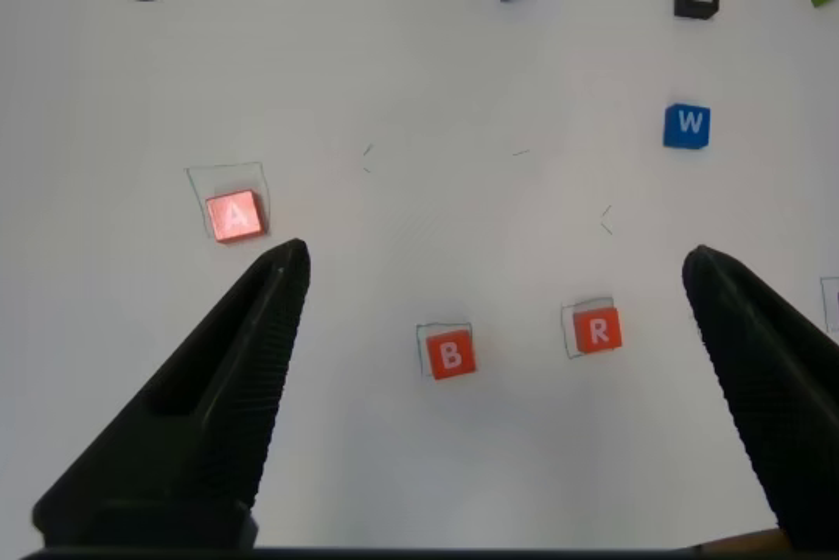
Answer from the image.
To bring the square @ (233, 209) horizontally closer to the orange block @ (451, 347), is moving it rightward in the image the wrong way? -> no
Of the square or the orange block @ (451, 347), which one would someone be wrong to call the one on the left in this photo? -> the orange block
